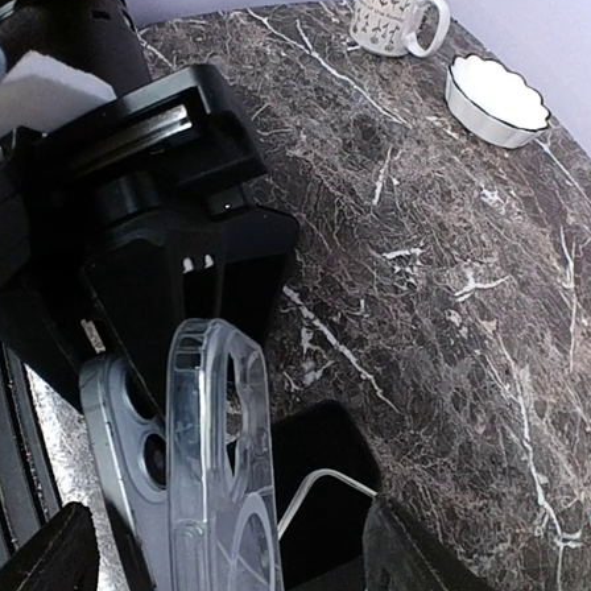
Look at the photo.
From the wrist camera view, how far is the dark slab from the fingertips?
approximately 31 cm
